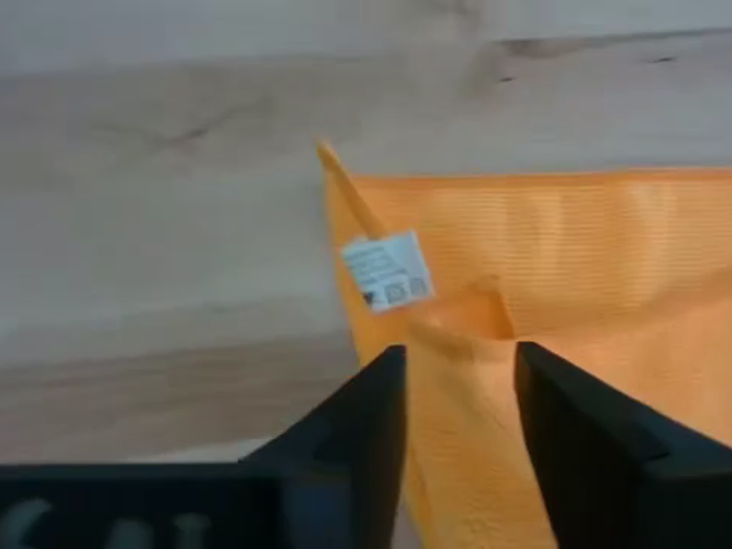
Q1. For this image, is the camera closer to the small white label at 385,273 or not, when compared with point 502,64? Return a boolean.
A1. True

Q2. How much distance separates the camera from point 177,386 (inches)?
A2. Around 6.2 inches.

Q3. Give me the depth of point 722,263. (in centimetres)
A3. Roughly 16.9 centimetres from the viewpoint.

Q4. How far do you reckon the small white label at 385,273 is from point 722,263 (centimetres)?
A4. About 12.6 centimetres apart.

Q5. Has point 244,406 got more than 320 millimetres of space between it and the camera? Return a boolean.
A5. False

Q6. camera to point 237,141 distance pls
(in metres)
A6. I'd estimate 0.175 metres.

